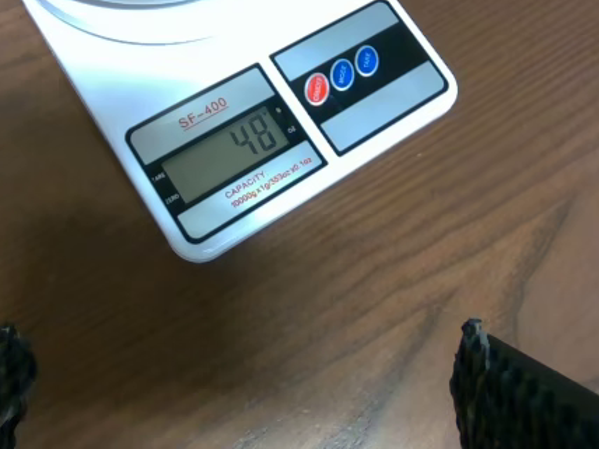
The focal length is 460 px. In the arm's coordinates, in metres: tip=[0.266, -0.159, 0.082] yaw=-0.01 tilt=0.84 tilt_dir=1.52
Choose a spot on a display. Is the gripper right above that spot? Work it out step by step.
Display: at (231, 155)
Where the gripper would land: (232, 369)
Gap right in the picture: about -0.002 m
Gap up in the picture: about 0.082 m
Picture right, in the arm's axes = (cos(yaw), sin(yaw)) = (cos(-0.01), sin(-0.01)) = (1.000, -0.010)
Picture up, in the arm's axes = (-sin(yaw), cos(yaw)) = (0.010, 1.000)
Move = gap right * picture right + gap up * picture up = -0.002 * (1.000, -0.010) + 0.082 * (0.010, 1.000) = (-0.001, 0.082) m
New position = tip + move = (0.266, -0.159) + (-0.001, 0.082) = (0.265, -0.077) m
Distance to move = sqrt((-0.001)^2 + 0.082^2) = 0.082 m
Lined up (within 0.02 m)? 0.082 >= 0.02, so no
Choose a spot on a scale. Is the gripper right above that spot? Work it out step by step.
Scale: at (98, 72)
Where the gripper would land: (232, 369)
Gap right in the picture: about -0.059 m
Gap up in the picture: about 0.117 m
Picture right, in the arm's axes = (cos(yaw), sin(yaw)) = (cos(-0.01), sin(-0.01)) = (1.000, -0.010)
Picture up, in the arm's axes = (-sin(yaw), cos(yaw)) = (0.010, 1.000)
Move = gap right * picture right + gap up * picture up = -0.059 * (1.000, -0.010) + 0.117 * (0.010, 1.000) = (-0.058, 0.118) m
New position = tip + move = (0.266, -0.159) + (-0.058, 0.118) = (0.208, -0.041) m
Distance to move = sqrt((-0.058)^2 + 0.118^2) = 0.131 m
Lined up (within 0.02 m)? 0.131 >= 0.02, so no
